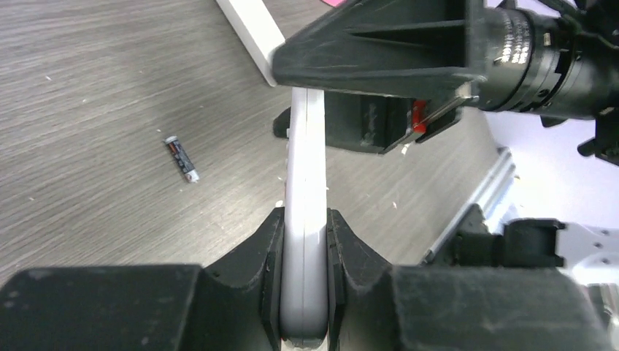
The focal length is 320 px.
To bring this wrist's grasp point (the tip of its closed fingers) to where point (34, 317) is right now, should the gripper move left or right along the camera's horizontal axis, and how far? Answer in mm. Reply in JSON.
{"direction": "left", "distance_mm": 24}

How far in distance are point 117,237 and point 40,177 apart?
64mm

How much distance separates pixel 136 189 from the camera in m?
0.248

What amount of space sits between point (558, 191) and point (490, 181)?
16.7 centimetres

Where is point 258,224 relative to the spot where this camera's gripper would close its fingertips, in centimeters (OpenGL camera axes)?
(-4.7, -2.8, -15.9)

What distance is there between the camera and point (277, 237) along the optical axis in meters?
0.107

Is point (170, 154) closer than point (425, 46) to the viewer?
No

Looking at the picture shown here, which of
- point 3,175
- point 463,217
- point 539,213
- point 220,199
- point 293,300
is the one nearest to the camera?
point 293,300

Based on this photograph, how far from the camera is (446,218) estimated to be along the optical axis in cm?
51.1

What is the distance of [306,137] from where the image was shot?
14.0 cm

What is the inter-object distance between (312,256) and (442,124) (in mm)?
108

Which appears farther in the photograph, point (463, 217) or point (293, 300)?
point (463, 217)

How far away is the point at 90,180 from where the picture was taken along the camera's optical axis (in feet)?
0.756

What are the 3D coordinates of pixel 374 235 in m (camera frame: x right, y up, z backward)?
(0.084, -0.075, -0.405)

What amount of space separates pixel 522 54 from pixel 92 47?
29.1 centimetres

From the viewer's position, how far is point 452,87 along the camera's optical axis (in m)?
0.125

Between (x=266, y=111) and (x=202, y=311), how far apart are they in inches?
11.85

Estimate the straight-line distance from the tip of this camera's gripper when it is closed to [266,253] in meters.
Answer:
0.060

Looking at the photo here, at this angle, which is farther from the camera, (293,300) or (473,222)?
(473,222)

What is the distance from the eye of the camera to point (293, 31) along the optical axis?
362mm

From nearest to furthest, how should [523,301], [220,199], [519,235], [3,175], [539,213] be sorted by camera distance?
[523,301], [3,175], [220,199], [519,235], [539,213]

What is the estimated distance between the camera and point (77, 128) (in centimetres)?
22.9

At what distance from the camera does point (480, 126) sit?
624mm

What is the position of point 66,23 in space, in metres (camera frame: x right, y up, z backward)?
(-0.181, 0.113, -0.232)

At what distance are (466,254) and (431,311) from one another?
1.680 ft

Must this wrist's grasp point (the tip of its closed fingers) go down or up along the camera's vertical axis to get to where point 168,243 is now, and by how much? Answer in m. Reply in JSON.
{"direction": "down", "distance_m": 0.037}

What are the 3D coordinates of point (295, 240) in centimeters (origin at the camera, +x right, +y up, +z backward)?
(-0.5, -2.3, -11.2)
